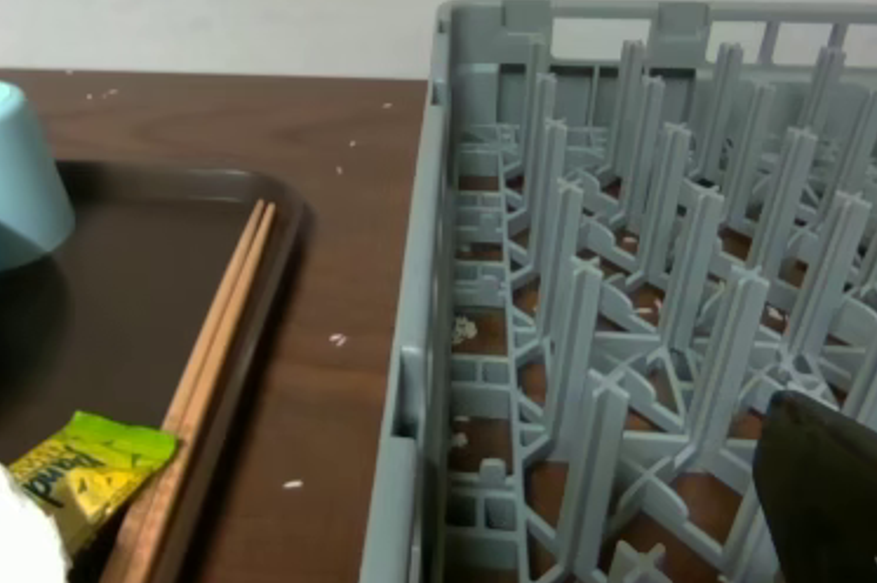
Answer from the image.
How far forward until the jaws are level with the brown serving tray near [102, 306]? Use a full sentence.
The remaining forward travel before the fingers are even with the brown serving tray is 24.4 centimeters.
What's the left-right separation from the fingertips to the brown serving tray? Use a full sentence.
The left/right gap between the gripper fingers and the brown serving tray measures 13.4 centimeters to the left.
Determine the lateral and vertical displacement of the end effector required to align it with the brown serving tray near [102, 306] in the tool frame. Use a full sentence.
The sideways and vertical offset from the gripper's axis to the brown serving tray near [102, 306] is 13.4 centimeters to the left and 14.1 centimeters down.
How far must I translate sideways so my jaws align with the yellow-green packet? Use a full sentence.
Seen from the wrist camera, the yellow-green packet is offset from the fingertips by 10.3 centimeters to the left.
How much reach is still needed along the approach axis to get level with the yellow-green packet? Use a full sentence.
The forward distance from the fingertips along the gripper's axis to the yellow-green packet is 13.3 centimeters.
